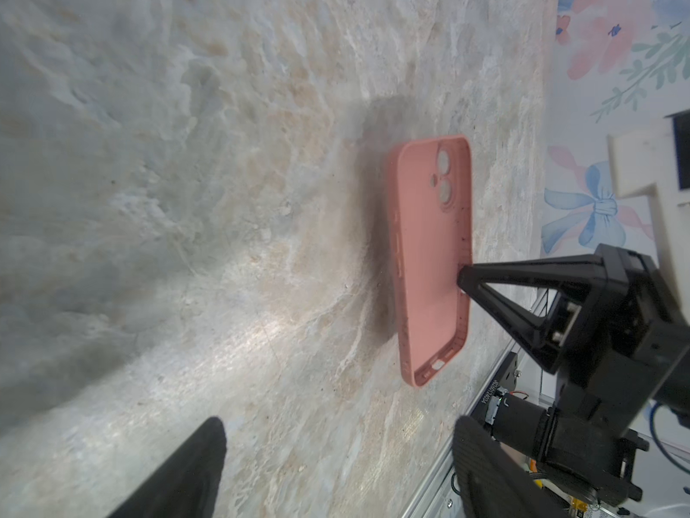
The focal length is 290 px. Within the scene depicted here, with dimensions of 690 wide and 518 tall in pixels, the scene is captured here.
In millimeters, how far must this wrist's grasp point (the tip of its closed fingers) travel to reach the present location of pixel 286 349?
73

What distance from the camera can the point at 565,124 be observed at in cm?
50.0

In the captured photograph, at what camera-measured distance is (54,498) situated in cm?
9.7

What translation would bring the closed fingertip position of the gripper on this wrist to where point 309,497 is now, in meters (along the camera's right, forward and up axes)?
(-0.021, 0.095, -0.095)

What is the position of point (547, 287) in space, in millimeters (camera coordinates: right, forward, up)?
(119, 173, -16)

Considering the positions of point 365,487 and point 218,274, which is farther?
point 365,487

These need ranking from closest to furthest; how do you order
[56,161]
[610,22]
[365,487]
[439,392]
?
1. [56,161]
2. [365,487]
3. [439,392]
4. [610,22]

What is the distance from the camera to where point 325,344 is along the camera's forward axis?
0.180 m

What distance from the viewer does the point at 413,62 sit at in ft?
0.674

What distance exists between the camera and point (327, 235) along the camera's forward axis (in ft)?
0.558

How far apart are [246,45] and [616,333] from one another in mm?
222

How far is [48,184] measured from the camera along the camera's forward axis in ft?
0.289

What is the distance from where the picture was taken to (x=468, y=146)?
0.194 meters

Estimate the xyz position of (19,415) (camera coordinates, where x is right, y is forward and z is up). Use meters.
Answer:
(-0.104, 0.089, -0.047)

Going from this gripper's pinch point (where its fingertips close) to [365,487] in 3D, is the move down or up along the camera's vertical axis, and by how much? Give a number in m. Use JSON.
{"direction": "down", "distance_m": 0.121}

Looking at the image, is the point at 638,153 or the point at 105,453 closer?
the point at 105,453

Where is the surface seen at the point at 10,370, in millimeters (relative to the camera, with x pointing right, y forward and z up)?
(-104, 87, -32)

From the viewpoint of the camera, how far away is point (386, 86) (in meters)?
0.189

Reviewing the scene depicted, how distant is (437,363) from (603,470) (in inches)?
10.39

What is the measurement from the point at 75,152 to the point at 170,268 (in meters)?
0.046

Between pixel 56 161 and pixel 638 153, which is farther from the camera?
pixel 638 153

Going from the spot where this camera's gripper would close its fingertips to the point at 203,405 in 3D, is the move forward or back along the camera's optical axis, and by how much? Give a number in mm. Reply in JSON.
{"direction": "forward", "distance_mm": 38}

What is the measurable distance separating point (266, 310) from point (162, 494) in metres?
0.089

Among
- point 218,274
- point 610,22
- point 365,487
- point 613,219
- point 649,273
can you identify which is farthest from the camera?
point 613,219

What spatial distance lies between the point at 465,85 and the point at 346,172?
166mm

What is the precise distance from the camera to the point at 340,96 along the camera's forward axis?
0.539 feet

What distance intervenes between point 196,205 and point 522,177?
1.396 ft
